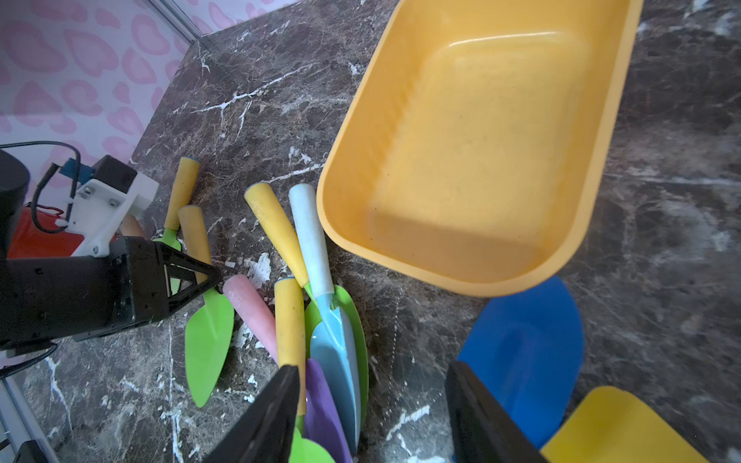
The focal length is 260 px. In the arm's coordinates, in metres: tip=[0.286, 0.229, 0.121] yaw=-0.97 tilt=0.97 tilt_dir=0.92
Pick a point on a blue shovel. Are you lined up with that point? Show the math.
Blue shovel: at (523, 348)
Where the gripper would land if lowered vertically: (432, 372)
Offset right in the picture ≈ 0.061 m
Offset up in the picture ≈ 0.014 m
Picture right, in the arm's axes = (cos(yaw), sin(yaw)) = (cos(-0.97), sin(-0.97)) = (0.565, -0.825)
Picture up, in the arm's axes = (-sin(yaw), cos(yaw)) = (0.825, 0.565)
Move = offset right × picture right + offset up × picture up = 0.061 × (0.565, -0.825) + 0.014 × (0.825, 0.565) = (0.046, -0.042) m
Target = tip + move = (0.286, 0.229) + (0.046, -0.042) = (0.332, 0.187) m
Distance to move = √(0.046² + (-0.042)²) = 0.062 m
Lined up (within 0.02 m)? 0.062 ≥ 0.02, so no
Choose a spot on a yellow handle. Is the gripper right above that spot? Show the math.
Yellow handle: at (186, 176)
Where the gripper would land if lowered vertically: (432, 372)
Offset right in the picture ≈ -0.322 m
Offset up in the picture ≈ 0.230 m
Picture right, in the arm's axes = (cos(yaw), sin(yaw)) = (cos(-0.97), sin(-0.97)) = (0.565, -0.825)
Picture up, in the arm's axes = (-sin(yaw), cos(yaw)) = (0.825, 0.565)
Move = offset right × picture right + offset up × picture up = -0.322 × (0.565, -0.825) + 0.230 × (0.825, 0.565) = (0.008, 0.396) m
Target = tip + move = (0.286, 0.229) + (0.008, 0.396) = (0.294, 0.625) m
Distance to move = √(0.008² + 0.396²) = 0.396 m
Lined up (within 0.02 m)? 0.396 ≥ 0.02, so no
